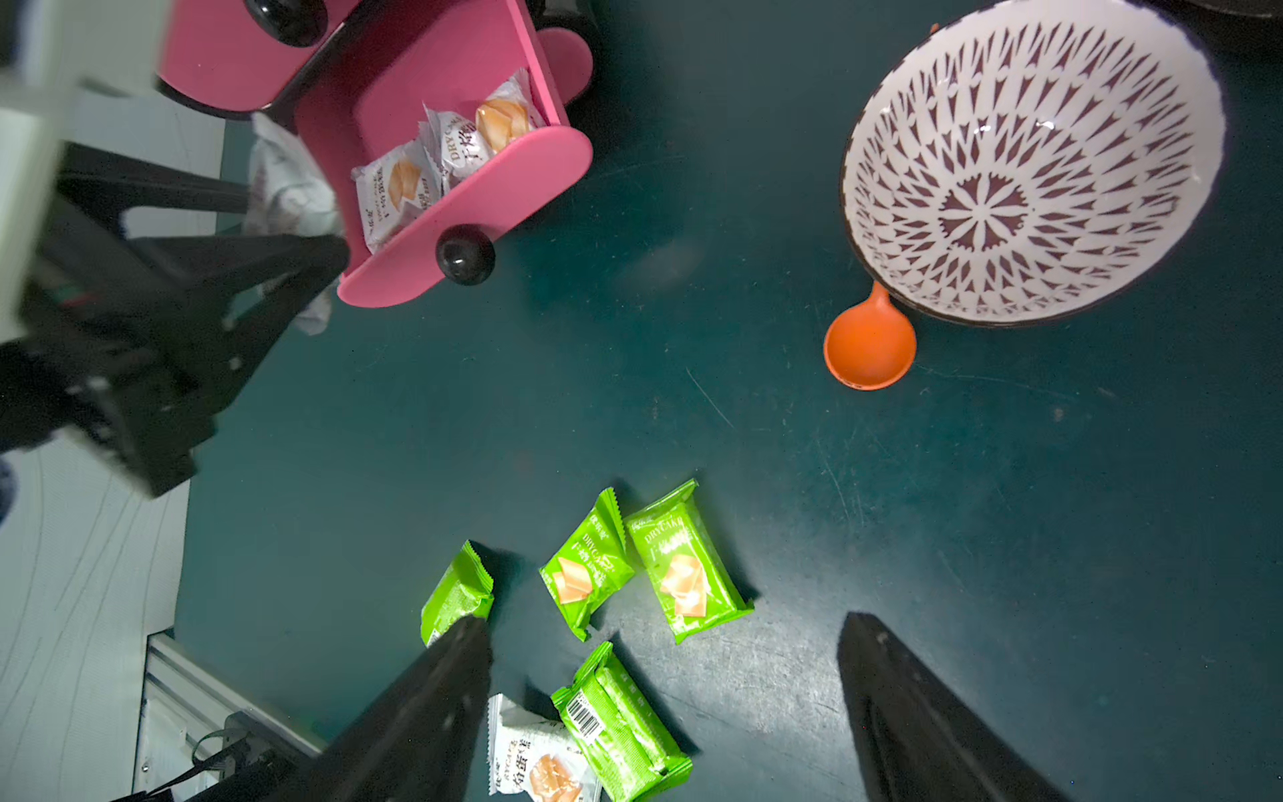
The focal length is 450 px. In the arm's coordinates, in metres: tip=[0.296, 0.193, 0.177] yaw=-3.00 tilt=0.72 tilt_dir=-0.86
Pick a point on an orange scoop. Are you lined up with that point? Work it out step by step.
Orange scoop: pixel (871, 341)
Where the gripper would land if lowered vertically: (785, 529)
Error right in the picture: about 0.046 m
Error up in the picture: about 0.092 m
Picture right, in the arm's axes = (cos(yaw), sin(yaw)) = (cos(-3.00), sin(-3.00)) = (-0.990, -0.141)
Picture up, in the arm's axes = (-sin(yaw), cos(yaw)) = (0.141, -0.990)
Move = error right * picture right + error up * picture up = 0.046 * (-0.990, -0.141) + 0.092 * (0.141, -0.990) = (-0.033, -0.098) m
Target = tip + move = (0.296, 0.193) + (-0.033, -0.098) = (0.263, 0.095) m
Distance to move = sqrt((-0.033)^2 + (-0.098)^2) = 0.103 m
Lined up (within 0.02 m)? 0.103 >= 0.02, so no
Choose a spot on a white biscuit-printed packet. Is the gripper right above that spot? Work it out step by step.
White biscuit-printed packet: pixel (536, 758)
Where the gripper would land if lowered vertically: (785, 529)
Error right in the picture: about -0.154 m
Error up in the picture: about -0.141 m
Picture right, in the arm's axes = (cos(yaw), sin(yaw)) = (cos(-3.00), sin(-3.00)) = (-0.990, -0.141)
Picture up, in the arm's axes = (-sin(yaw), cos(yaw)) = (0.141, -0.990)
Move = error right * picture right + error up * picture up = -0.154 * (-0.990, -0.141) + (-0.141) * (0.141, -0.990) = (0.133, 0.161) m
Target = tip + move = (0.296, 0.193) + (0.133, 0.161) = (0.429, 0.354) m
Distance to move = sqrt(0.133^2 + 0.161^2) = 0.209 m
Lined up (within 0.02 m)? 0.209 >= 0.02, so no
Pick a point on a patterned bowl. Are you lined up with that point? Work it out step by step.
Patterned bowl: pixel (1031, 165)
Where the gripper would land if lowered vertically: (785, 529)
Error right in the picture: about 0.113 m
Error up in the picture: about 0.156 m
Picture right, in the arm's axes = (cos(yaw), sin(yaw)) = (cos(-3.00), sin(-3.00)) = (-0.990, -0.141)
Picture up, in the arm's axes = (-sin(yaw), cos(yaw)) = (0.141, -0.990)
Move = error right * picture right + error up * picture up = 0.113 * (-0.990, -0.141) + 0.156 * (0.141, -0.990) = (-0.090, -0.170) m
Target = tip + move = (0.296, 0.193) + (-0.090, -0.170) = (0.206, 0.023) m
Distance to move = sqrt((-0.090)^2 + (-0.170)^2) = 0.192 m
Lined up (within 0.02 m)? 0.192 >= 0.02, so no
